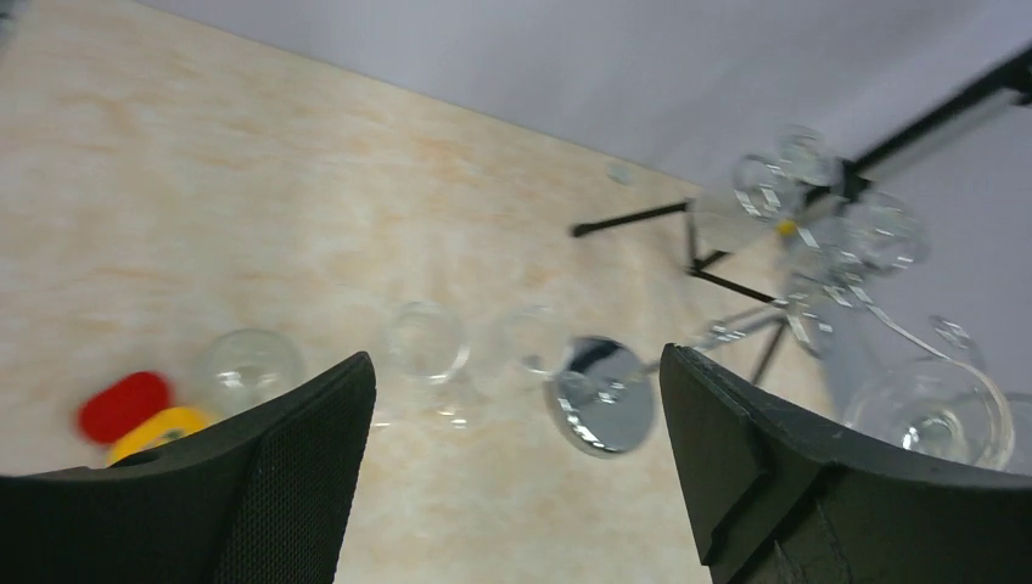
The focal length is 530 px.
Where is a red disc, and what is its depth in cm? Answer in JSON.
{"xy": [123, 406], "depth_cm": 39.0}
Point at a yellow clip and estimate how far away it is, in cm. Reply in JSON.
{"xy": [180, 420], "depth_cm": 40.3}
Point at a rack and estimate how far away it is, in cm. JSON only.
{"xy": [1008, 76], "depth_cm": 47.2}
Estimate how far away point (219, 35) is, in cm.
60.5
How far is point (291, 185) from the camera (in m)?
0.568
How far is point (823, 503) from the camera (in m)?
0.070
